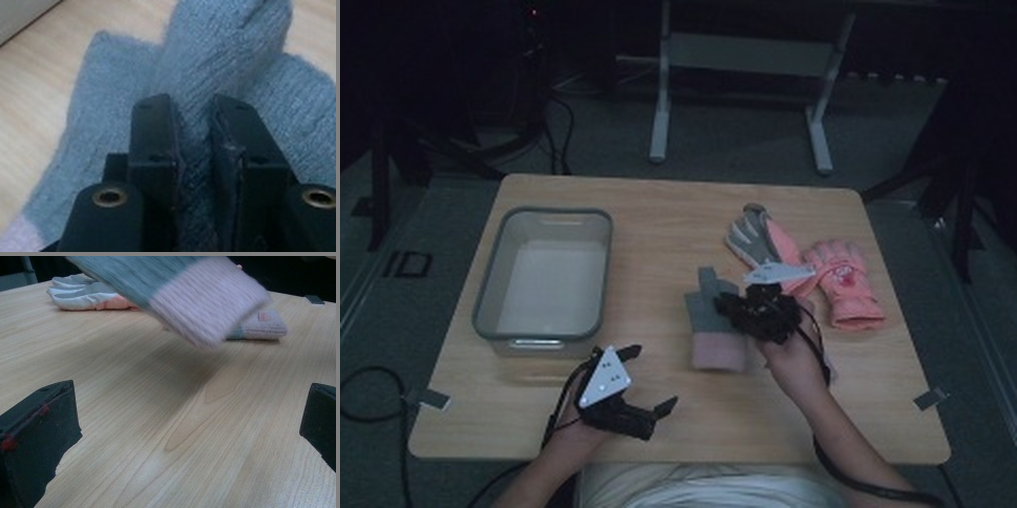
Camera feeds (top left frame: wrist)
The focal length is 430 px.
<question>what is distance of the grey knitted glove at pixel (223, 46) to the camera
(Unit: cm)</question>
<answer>about 11.6 cm</answer>
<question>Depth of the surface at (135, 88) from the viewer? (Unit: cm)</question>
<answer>about 11.9 cm</answer>
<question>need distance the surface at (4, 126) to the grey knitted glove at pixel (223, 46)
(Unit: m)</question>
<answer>about 0.177 m</answer>
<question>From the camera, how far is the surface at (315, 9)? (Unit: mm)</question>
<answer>about 295 mm</answer>
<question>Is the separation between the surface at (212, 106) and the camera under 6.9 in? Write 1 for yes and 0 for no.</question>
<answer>1</answer>
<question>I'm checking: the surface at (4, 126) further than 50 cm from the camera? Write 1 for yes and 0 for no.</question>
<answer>0</answer>
